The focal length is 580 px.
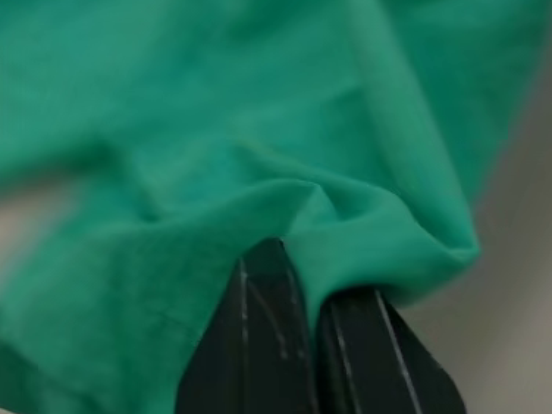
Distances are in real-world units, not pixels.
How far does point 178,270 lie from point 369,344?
0.048m

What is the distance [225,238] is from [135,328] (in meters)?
0.023

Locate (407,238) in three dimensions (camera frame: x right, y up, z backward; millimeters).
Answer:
(18, -4, -83)

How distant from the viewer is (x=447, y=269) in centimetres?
8.5

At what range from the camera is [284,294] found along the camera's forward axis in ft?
0.226

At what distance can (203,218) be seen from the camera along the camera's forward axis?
0.344ft

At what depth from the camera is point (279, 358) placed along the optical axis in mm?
62

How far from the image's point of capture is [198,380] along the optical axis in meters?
0.062

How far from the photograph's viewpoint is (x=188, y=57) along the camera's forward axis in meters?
0.239

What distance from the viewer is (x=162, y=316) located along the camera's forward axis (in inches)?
4.10

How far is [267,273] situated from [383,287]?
17 mm

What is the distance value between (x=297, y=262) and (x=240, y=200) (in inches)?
1.28

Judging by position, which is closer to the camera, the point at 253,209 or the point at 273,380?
the point at 273,380

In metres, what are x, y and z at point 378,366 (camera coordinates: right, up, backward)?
(0.011, -0.017, -0.064)

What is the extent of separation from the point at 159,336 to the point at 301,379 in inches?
1.94

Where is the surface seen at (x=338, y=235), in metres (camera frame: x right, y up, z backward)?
(0.008, -0.004, -0.081)

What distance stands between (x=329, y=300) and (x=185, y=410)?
22 millimetres

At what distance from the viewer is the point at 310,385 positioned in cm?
6.1

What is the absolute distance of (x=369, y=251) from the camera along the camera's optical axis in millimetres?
80
